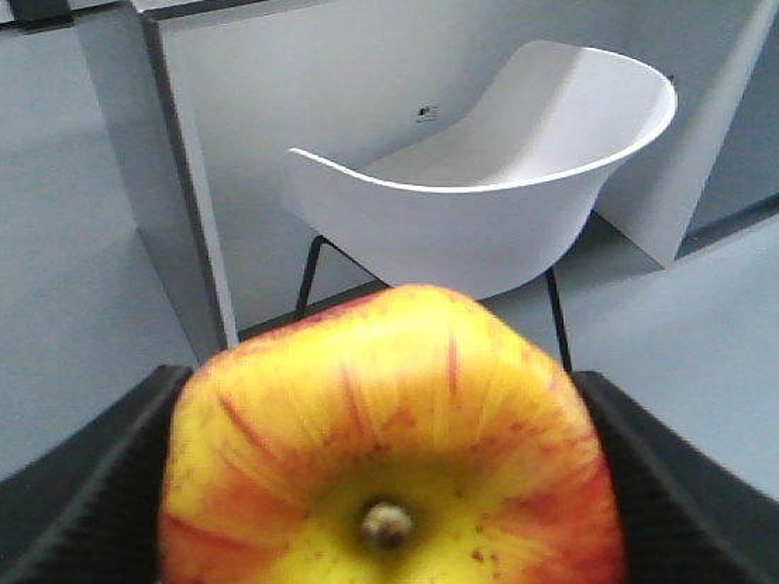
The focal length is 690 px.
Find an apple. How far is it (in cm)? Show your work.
Position in the image: (386, 451)
Edges: (171, 445), (599, 445)
Size in pixels = 599 - 171 = 428 px
True size ≈ 6.0 cm
Depth = focal length × true size / size in pixels = 690 × 6.0 / 428 = 9.7 cm
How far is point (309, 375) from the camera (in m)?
0.094
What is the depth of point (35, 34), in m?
2.596
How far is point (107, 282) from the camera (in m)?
1.684
